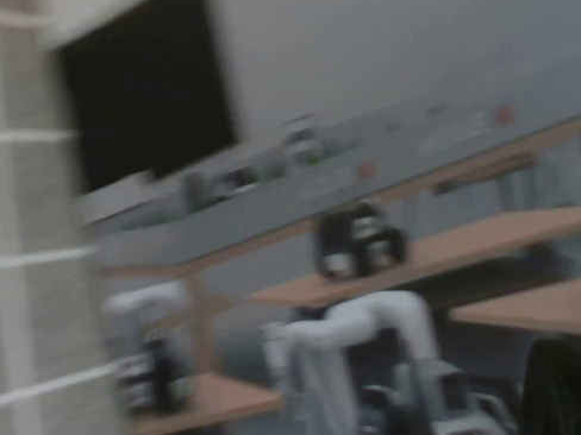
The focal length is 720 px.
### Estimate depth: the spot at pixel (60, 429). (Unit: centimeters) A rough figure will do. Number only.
25

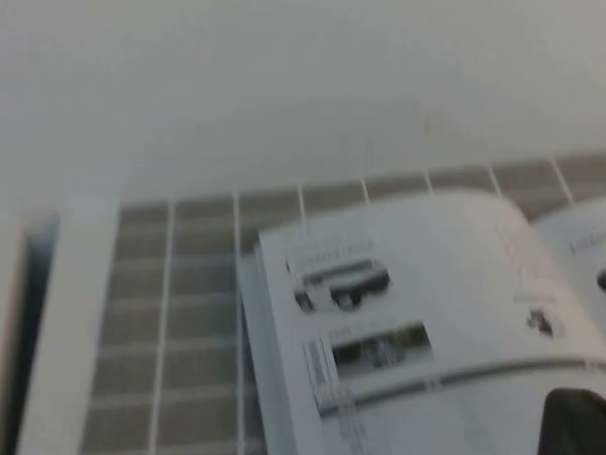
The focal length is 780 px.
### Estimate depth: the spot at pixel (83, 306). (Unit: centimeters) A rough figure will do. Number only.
57

